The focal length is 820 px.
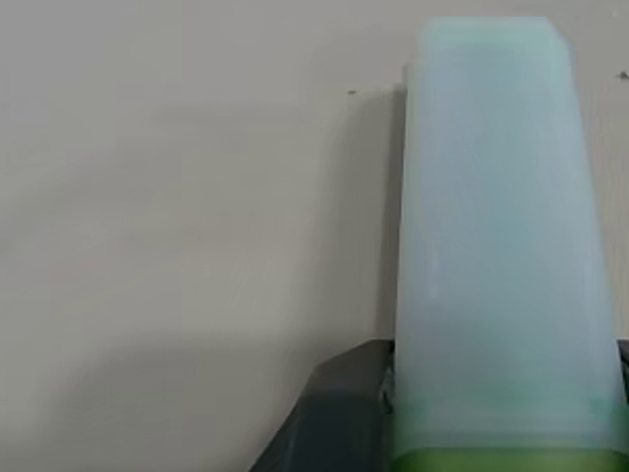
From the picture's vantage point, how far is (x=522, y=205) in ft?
0.346

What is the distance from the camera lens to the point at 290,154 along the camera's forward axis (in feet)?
0.441

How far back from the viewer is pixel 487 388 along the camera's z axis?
0.281ft

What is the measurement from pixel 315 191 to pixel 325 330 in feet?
0.085

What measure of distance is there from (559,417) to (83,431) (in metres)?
0.061

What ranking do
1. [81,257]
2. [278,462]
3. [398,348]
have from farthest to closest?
1. [81,257]
2. [398,348]
3. [278,462]

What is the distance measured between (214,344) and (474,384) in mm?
41

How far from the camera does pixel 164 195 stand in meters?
0.133

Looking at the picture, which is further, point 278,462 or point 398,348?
point 398,348

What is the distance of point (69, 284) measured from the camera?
124 mm

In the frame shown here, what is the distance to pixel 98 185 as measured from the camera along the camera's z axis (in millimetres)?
136

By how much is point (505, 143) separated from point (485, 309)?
31 millimetres

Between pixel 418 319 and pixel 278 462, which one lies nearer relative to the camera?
pixel 278 462

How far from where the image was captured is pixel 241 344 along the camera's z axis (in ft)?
0.371

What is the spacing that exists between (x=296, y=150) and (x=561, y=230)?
4.9cm

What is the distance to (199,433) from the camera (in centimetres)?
10.5

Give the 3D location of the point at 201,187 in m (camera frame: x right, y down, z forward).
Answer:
(-0.017, -0.007, 0.133)

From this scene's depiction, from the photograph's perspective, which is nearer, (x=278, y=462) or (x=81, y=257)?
(x=278, y=462)

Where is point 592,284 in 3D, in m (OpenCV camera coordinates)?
(0.033, 0.006, 0.095)

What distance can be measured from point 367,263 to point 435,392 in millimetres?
34

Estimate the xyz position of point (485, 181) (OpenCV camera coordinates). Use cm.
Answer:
(2.3, -0.7, 11.0)

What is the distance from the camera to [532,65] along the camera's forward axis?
12.6cm

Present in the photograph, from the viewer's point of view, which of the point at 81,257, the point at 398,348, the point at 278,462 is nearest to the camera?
the point at 278,462
